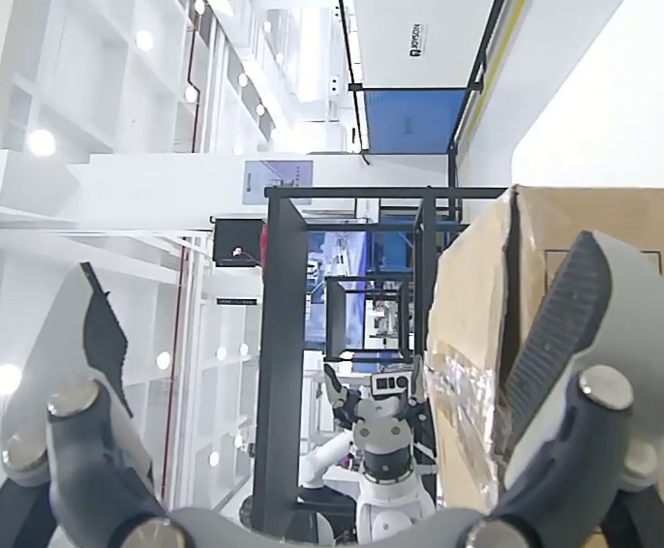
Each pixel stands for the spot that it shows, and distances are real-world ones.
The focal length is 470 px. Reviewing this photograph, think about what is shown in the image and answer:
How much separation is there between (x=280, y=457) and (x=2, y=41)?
392.2 cm

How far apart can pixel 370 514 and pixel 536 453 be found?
1.955 feet

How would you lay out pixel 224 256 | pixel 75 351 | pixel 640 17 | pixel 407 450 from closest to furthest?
pixel 75 351, pixel 640 17, pixel 407 450, pixel 224 256

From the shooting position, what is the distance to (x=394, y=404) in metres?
0.592

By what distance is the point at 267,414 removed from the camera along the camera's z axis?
2.964 ft

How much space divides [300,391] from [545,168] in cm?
72.6

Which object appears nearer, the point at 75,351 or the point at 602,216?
the point at 75,351

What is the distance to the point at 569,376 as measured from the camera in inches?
3.03

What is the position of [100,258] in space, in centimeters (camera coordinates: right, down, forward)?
(-234.1, -12.7, 484.1)

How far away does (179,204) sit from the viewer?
3.912 metres

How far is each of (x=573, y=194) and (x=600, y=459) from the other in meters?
0.165

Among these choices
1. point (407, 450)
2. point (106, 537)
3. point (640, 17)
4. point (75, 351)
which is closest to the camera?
point (106, 537)

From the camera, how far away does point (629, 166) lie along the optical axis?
1.338 ft

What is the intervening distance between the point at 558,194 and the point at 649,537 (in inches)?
6.39

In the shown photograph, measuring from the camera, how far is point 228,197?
379.5 cm

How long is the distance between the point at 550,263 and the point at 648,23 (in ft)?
1.017

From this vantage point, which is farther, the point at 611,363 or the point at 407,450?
the point at 407,450

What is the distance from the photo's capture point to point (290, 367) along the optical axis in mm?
1041

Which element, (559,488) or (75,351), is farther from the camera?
(75,351)

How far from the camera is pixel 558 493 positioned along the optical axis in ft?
0.217

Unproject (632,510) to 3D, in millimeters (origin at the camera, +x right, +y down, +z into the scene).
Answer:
(47, 37, 74)

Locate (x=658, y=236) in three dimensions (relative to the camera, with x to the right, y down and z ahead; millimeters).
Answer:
(144, -14, 197)

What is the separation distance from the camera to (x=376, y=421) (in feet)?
1.934
